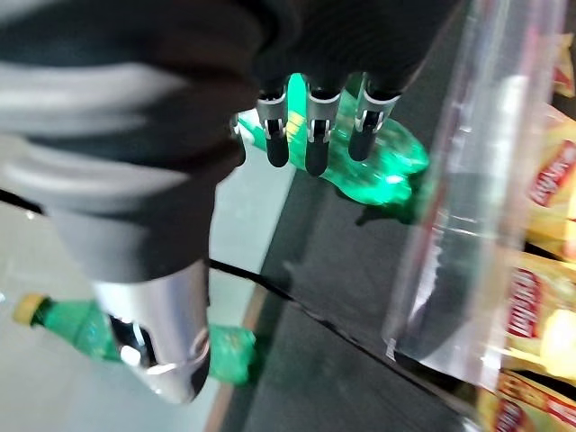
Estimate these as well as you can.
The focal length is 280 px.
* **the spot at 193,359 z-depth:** 8 centimeters.
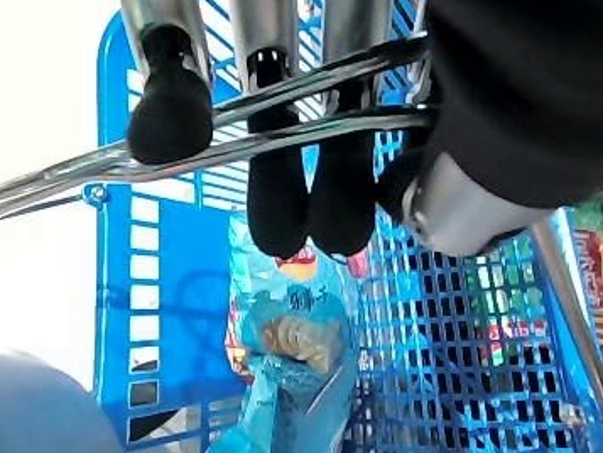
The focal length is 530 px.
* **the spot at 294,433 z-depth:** 36 centimeters.
